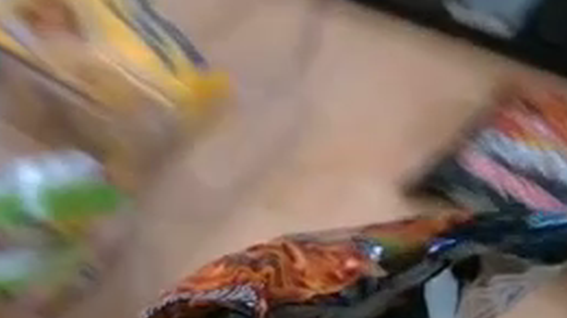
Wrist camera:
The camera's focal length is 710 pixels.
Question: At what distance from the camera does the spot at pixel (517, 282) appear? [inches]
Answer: Approximately 5.0 inches.

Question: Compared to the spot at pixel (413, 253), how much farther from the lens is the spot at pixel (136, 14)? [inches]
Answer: Approximately 15.2 inches.

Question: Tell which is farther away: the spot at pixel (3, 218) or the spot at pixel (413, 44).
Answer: The spot at pixel (413, 44).

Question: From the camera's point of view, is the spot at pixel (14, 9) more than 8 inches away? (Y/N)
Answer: Y.

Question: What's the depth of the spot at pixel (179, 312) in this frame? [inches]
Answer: Approximately 4.5 inches.

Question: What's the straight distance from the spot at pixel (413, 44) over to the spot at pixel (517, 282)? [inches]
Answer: Approximately 19.3 inches.

